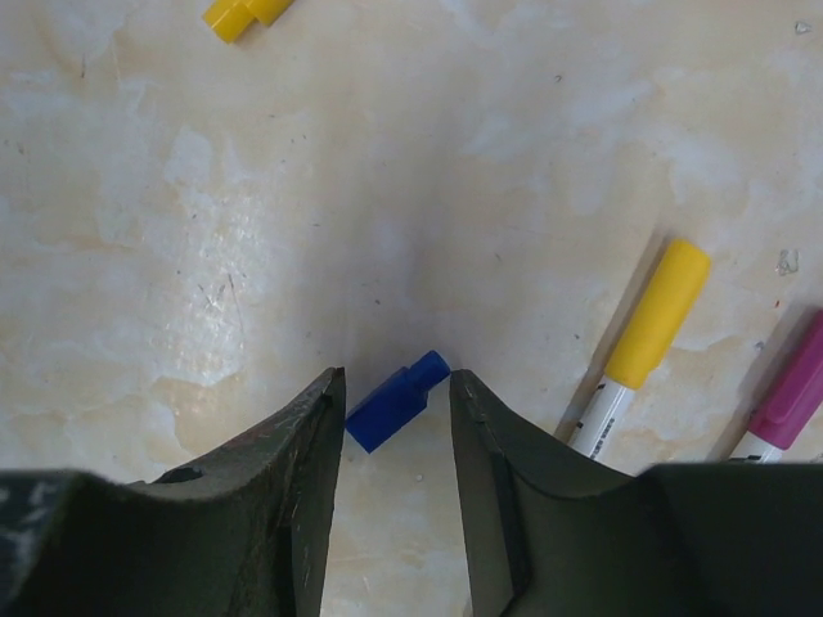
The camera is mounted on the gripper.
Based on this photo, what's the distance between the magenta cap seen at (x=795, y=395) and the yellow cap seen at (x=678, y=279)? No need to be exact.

roughly 2 inches

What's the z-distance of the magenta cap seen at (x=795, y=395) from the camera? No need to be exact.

Looks like 5 inches.

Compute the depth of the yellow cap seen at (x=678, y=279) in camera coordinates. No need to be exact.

5 inches, roughly.

